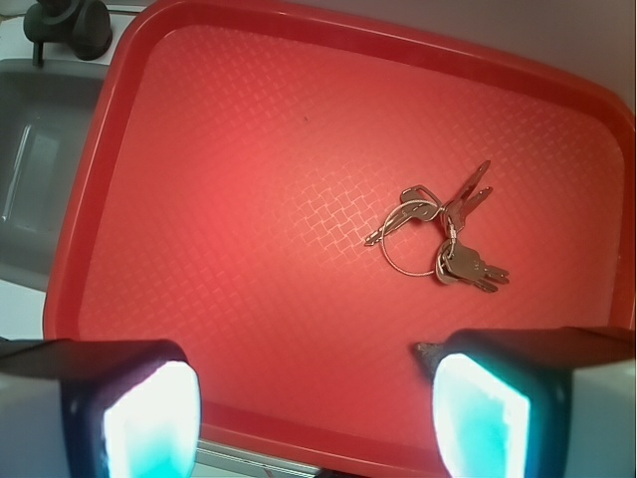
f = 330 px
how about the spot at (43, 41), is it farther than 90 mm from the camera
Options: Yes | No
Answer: Yes
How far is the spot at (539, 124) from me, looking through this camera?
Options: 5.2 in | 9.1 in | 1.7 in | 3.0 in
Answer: 9.1 in
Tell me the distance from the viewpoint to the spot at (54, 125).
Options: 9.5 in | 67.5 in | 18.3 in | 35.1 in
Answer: 9.5 in
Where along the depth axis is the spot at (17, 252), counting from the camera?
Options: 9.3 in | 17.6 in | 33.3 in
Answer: 9.3 in
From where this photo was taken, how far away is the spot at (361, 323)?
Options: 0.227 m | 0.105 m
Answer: 0.227 m
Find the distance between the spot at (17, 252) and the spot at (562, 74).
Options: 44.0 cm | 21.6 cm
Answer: 44.0 cm
